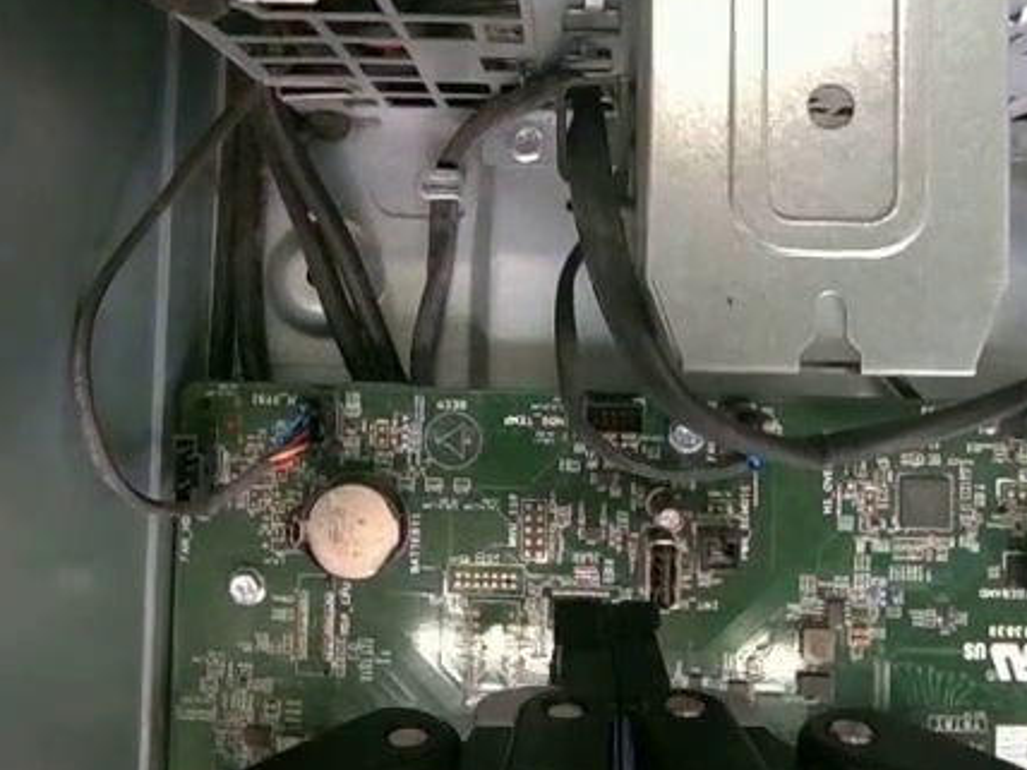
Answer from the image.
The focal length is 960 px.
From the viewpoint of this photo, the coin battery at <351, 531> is 8 inches away.
